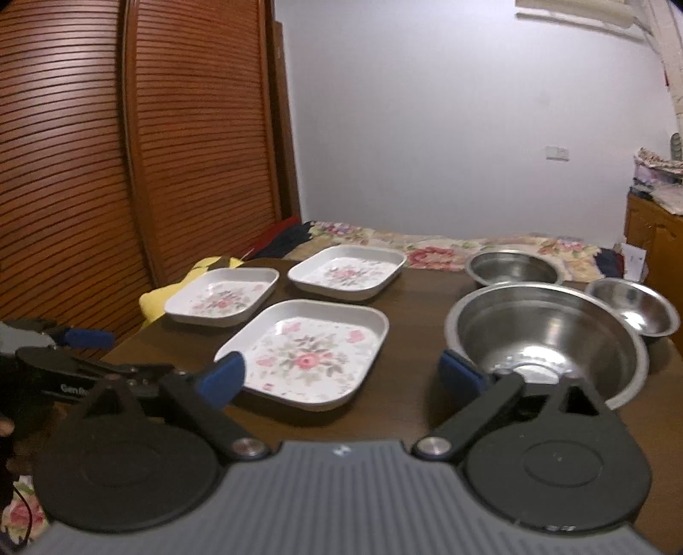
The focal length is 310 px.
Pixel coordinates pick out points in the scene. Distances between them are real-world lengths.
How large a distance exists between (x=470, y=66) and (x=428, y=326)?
2.082m

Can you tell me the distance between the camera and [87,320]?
26.10 inches

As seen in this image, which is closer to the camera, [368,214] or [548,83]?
[548,83]

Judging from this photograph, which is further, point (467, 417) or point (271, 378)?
point (271, 378)

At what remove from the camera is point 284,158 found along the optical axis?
1.383 metres

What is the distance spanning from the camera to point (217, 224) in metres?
1.104

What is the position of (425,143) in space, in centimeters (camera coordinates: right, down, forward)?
(56.0, -94.4, 197.2)

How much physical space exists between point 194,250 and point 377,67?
5.904 feet

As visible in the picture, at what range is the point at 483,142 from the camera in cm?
180.9

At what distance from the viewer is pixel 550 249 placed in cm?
116.6

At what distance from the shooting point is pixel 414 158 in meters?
2.049

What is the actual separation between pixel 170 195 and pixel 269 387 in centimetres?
88.2

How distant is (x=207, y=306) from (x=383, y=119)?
204.2cm

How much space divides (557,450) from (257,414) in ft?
0.752

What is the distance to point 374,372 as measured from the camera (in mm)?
272

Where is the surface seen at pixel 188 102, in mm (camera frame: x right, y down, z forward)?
(-531, -613, 861)

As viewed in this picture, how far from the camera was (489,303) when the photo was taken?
0.891 ft

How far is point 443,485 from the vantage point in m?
0.045

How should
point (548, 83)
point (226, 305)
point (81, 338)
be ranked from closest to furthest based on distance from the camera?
point (81, 338)
point (226, 305)
point (548, 83)

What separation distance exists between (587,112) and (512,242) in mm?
1258

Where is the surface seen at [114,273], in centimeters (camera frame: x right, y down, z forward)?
(-66.9, -2.1, 74.6)

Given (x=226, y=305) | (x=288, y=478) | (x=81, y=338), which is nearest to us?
(x=288, y=478)
